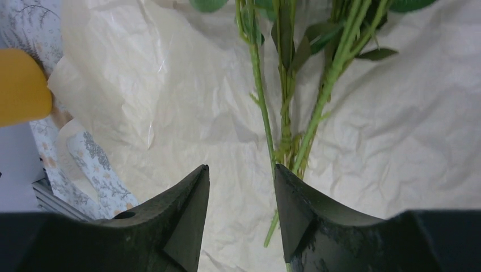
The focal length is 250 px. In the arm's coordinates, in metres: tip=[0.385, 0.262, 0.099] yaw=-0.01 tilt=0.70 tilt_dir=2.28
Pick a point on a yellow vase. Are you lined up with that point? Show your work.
Yellow vase: at (25, 94)
Going straight down, the gripper lands at: (286, 130)
Offset right in the picture ≈ -0.417 m
Offset up in the picture ≈ -0.001 m
Picture right, in the arm's axes = (cos(yaw), sin(yaw)) = (cos(-0.01), sin(-0.01)) = (1.000, -0.010)
Picture up, in the arm's axes = (-sin(yaw), cos(yaw)) = (0.010, 1.000)
Move = offset right * picture right + offset up * picture up = -0.417 * (1.000, -0.010) + (-0.001) * (0.010, 1.000) = (-0.417, 0.003) m
Goal = tip + move = (0.385, 0.262) + (-0.417, 0.003) = (-0.032, 0.265) m
Length of the move = sqrt((-0.417)^2 + 0.003^2) = 0.417 m
Lined up (within 0.02 m)? 0.417 >= 0.02, so no
